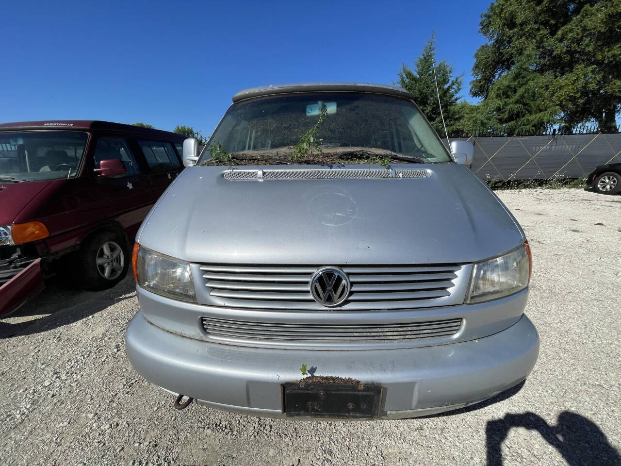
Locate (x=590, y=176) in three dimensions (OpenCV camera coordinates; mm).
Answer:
(9567, -1930, 10016)

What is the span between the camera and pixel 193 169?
1.99 meters

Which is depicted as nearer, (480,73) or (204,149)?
(204,149)

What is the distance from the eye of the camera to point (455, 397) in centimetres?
125

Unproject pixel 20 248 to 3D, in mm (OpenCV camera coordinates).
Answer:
(-2534, 134, 2564)

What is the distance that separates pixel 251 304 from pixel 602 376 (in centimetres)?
249

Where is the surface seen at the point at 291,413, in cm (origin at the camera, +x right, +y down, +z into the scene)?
(-8, 78, 127)

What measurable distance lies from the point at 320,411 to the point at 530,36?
81.3 feet

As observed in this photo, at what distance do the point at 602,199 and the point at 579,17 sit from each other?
44.9 ft

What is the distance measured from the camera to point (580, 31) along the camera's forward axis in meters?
15.5

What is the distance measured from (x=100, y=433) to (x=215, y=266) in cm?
128

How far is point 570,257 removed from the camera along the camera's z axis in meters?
4.28

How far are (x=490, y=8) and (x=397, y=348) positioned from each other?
28.0 m

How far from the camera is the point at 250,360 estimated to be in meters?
1.28

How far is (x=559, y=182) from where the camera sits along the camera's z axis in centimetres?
1138

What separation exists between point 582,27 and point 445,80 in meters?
7.15

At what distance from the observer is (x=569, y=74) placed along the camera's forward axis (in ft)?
51.3

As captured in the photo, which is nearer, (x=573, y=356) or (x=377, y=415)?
(x=377, y=415)

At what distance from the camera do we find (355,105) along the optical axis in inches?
93.8

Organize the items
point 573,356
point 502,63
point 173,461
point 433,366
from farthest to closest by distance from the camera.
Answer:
point 502,63 → point 573,356 → point 173,461 → point 433,366

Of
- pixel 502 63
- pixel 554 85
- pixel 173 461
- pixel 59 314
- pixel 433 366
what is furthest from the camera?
pixel 502 63

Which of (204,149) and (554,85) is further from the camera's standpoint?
(554,85)

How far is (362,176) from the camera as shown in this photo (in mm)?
1762
